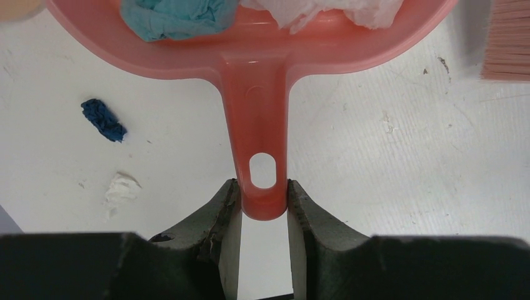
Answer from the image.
Can you tell whether the small dark scrap at (100, 115) is broader than 1 centimetre?
yes
I'd like the real length of the small dark scrap at (100, 115), please. Measure in cm. A rough figure will do. Say it as you would aloud.
six centimetres
Taking depth into account, what's the distance between the dustpan at (252, 59) and the small dark scrap at (100, 115)? Measure in cm. A rough figure will do. Say it as you would aloud.
twenty-nine centimetres
I'm trying to figure out if the small dark scrap at (100, 115) or the dustpan is closer to the camera. Which?
the dustpan
